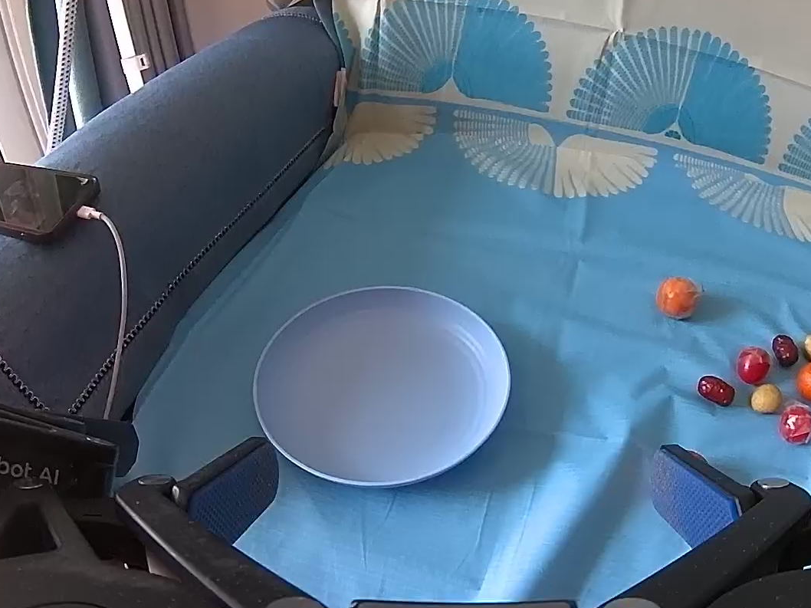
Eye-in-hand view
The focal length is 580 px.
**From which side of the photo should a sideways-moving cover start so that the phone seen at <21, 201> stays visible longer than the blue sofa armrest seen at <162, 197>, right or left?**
right

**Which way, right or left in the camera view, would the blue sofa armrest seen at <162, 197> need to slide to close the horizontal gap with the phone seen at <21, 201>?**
left

